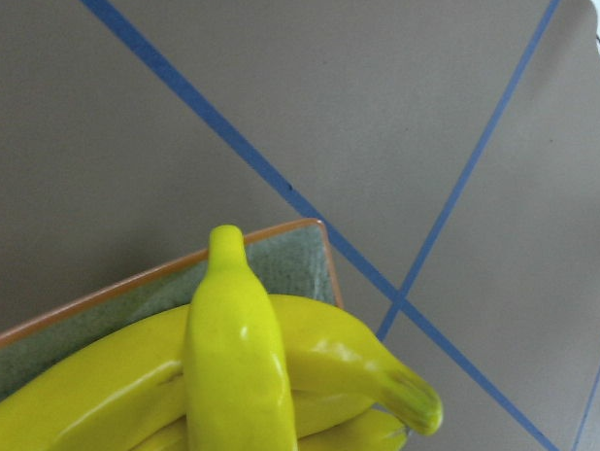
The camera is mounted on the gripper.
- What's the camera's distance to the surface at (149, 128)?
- around 0.248 m
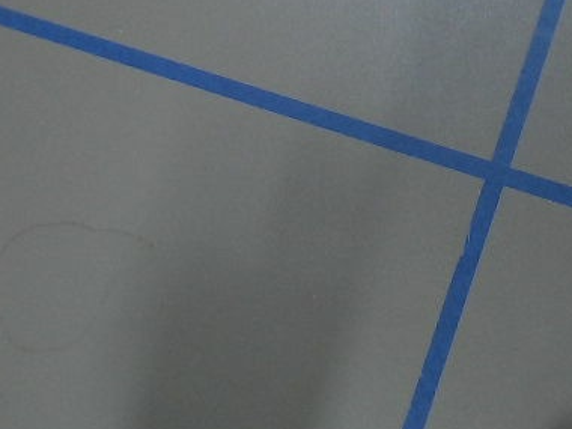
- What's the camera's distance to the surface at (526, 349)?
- around 0.338 m
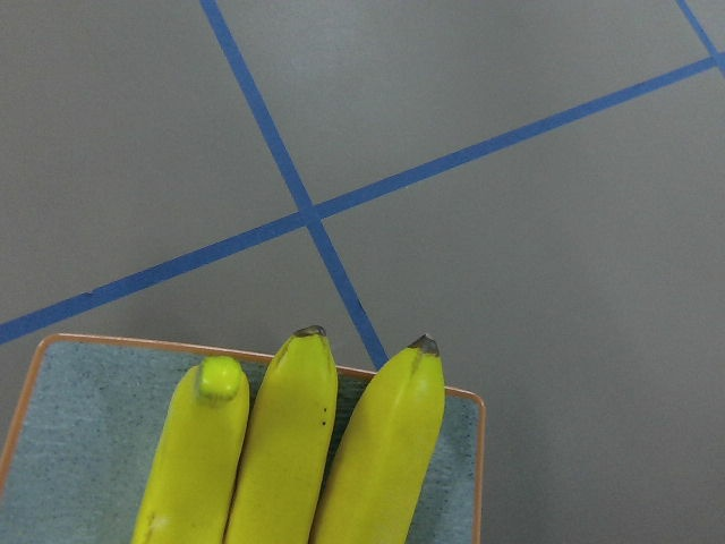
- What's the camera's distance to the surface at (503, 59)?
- around 0.401 m
